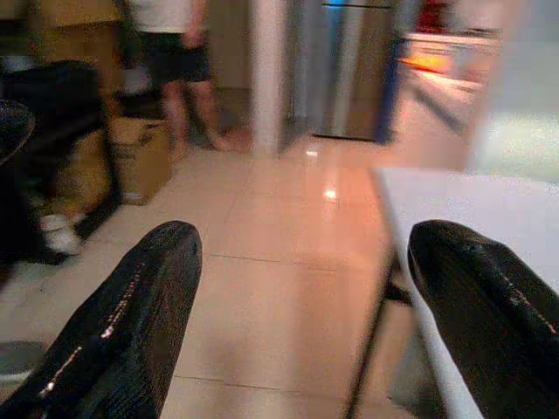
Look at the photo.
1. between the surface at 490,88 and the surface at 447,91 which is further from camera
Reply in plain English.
Comparing the surface at 447,91 and the surface at 490,88, the more distant object is the surface at 447,91.
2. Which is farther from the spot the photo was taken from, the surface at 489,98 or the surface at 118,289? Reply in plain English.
Measured from the camera, the farther of the surface at 489,98 and the surface at 118,289 is the surface at 489,98.
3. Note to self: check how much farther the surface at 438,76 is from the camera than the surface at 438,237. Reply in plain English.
Behind the surface at 438,237, at a greater camera distance, sits the surface at 438,76, by 833 mm.
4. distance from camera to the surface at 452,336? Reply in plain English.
In this image, the depth of the surface at 452,336 is roughly 83 mm.
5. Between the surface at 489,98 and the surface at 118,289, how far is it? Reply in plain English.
The straight-line distance between the surface at 118,289 and the surface at 489,98 is 626 mm.
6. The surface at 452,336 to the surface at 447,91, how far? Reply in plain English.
The actual distance between the surface at 452,336 and the surface at 447,91 is close to 824 mm.
